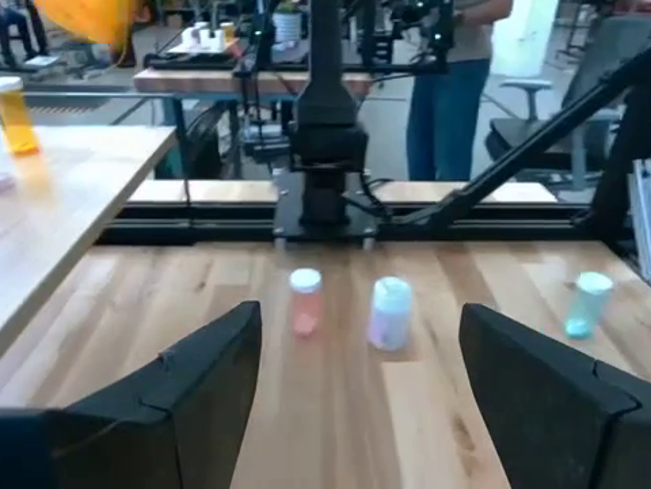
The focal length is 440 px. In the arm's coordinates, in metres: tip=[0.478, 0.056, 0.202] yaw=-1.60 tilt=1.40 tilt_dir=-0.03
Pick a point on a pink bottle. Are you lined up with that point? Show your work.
Pink bottle: pixel (307, 276)
Spot straight below the gripper: below the picture
Error right in the picture ~ -0.032 m
Error up in the picture ~ 0.237 m
Picture right, in the arm's axes = (cos(yaw), sin(yaw)) = (cos(-1.60), sin(-1.60)) = (-0.029, -1.000)
Picture up, in the arm's axes = (-sin(yaw), cos(yaw)) = (1.000, -0.029)
Move = error right * picture right + error up * picture up = -0.032 * (-0.029, -1.000) + 0.237 * (1.000, -0.029) = (0.238, 0.025) m
Goal = tip + move = (0.478, 0.056) + (0.238, 0.025) = (0.716, 0.081) m
Distance to move = sqrt(0.238**2 + 0.025**2) = 0.239 m
Lined up (within 0.02 m)? 0.239 >= 0.02, so no
